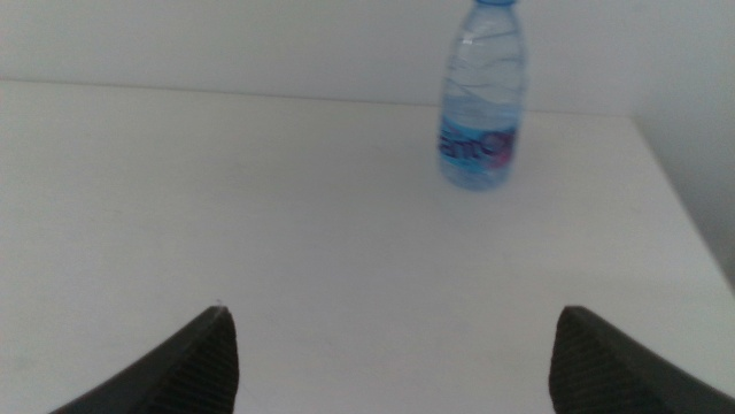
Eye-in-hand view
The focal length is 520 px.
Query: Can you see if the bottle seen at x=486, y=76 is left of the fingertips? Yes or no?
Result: no
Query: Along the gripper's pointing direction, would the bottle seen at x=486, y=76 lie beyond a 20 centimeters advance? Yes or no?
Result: yes
